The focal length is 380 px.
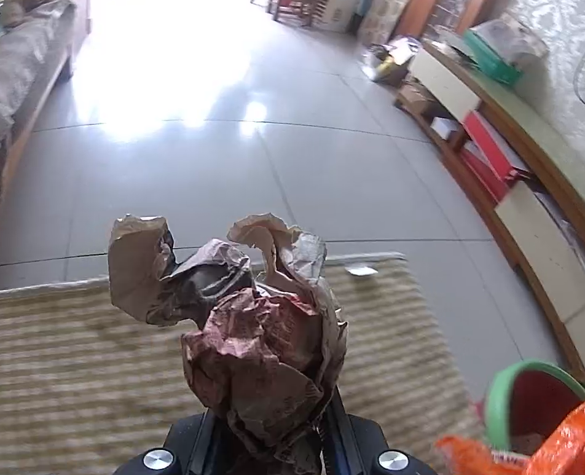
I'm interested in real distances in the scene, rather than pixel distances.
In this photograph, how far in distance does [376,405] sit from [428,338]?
8.9 centimetres

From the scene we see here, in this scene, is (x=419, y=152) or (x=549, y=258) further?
(x=419, y=152)

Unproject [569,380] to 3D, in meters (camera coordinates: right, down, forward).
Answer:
(0.369, 0.167, 0.371)

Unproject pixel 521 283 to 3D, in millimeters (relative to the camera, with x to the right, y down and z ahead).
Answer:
(818, 133, 1165)

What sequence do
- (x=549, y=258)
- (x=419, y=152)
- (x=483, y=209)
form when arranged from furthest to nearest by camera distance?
(x=419, y=152), (x=483, y=209), (x=549, y=258)

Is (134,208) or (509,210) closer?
(134,208)

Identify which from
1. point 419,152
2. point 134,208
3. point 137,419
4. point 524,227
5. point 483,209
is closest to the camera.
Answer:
point 137,419

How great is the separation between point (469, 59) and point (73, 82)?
169.6 cm

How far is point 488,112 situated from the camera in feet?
4.115

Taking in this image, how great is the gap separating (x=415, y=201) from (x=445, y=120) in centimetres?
51.1

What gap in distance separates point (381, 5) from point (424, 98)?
1287mm

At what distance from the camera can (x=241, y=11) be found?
8.190ft

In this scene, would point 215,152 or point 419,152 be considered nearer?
point 215,152

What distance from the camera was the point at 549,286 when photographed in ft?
3.377

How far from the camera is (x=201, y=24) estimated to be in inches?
81.73

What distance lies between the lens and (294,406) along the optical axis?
0.085 m

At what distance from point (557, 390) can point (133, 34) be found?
2.332 metres

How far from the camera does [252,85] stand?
1.571m

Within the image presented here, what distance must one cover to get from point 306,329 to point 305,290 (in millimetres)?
12

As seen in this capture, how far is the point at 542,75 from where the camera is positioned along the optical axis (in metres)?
1.338

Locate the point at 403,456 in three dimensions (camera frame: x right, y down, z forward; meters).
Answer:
(0.025, 0.047, 0.070)

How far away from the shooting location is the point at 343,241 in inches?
40.91

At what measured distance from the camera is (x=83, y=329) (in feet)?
0.790
